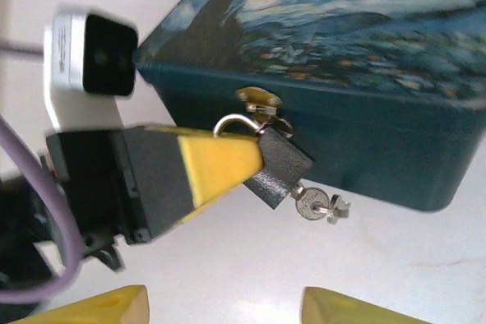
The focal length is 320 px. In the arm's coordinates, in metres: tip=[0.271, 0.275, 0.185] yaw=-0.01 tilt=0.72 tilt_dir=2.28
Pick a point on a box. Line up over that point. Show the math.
Box: at (375, 71)
Spot straight below the gripper: (339, 241)
Offset right in the picture ≈ 0.037 m
Offset up in the picture ≈ 0.077 m
Picture right, in the arm's axes = (cos(yaw), sin(yaw)) = (cos(-0.01), sin(-0.01)) = (1.000, -0.010)
Picture up, in the arm's axes = (-sin(yaw), cos(yaw)) = (0.010, 1.000)
Move = offset right × picture right + offset up × picture up = 0.037 × (1.000, -0.010) + 0.077 × (0.010, 1.000) = (0.038, 0.077) m
New position = tip + move = (0.271, 0.275) + (0.038, 0.077) = (0.309, 0.352) m
Distance to move = √(0.038² + 0.077²) = 0.086 m
Lined up before the move (within 0.02 m)? 0.086 ≥ 0.02, so no
